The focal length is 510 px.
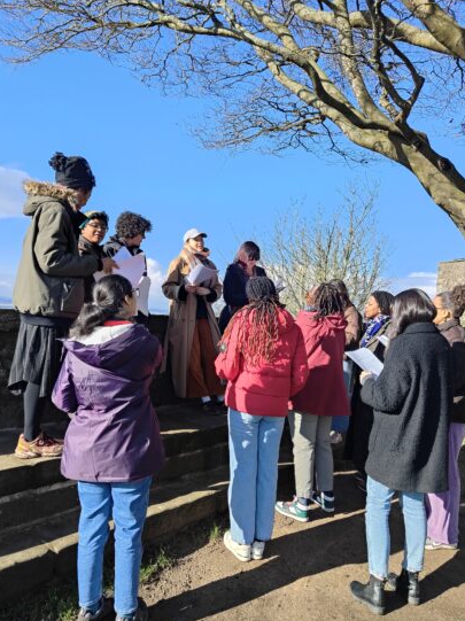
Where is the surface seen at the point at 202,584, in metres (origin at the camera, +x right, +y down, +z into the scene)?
(-0.20, 1.81, 3.35)

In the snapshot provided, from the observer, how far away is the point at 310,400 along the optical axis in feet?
13.8

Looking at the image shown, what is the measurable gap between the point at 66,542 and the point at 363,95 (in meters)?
6.73

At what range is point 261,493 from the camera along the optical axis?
3.64 m

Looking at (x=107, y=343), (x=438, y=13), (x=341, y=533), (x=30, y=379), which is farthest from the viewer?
(x=438, y=13)

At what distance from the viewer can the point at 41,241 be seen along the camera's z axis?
3343 millimetres

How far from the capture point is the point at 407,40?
22.7 ft

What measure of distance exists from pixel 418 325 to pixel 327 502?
208 centimetres

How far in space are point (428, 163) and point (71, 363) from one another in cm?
606

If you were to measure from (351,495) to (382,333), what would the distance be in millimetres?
1618

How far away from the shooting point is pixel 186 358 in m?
5.12

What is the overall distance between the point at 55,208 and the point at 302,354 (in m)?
2.00

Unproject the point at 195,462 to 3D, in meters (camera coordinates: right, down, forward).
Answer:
(-0.32, 1.33, 4.43)

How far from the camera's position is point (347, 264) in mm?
24588

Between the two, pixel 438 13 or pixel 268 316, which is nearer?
pixel 268 316

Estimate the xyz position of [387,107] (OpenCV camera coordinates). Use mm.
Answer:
(1896, -2486, 6157)

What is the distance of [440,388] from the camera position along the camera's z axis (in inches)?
122

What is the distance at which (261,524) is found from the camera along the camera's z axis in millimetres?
3676

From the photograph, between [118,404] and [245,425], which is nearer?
[118,404]

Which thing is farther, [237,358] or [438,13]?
[438,13]

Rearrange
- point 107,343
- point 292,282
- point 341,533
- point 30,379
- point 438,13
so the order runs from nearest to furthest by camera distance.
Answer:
1. point 107,343
2. point 30,379
3. point 341,533
4. point 438,13
5. point 292,282

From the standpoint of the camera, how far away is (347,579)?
11.6 ft

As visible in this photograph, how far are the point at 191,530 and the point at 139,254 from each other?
2.31 metres
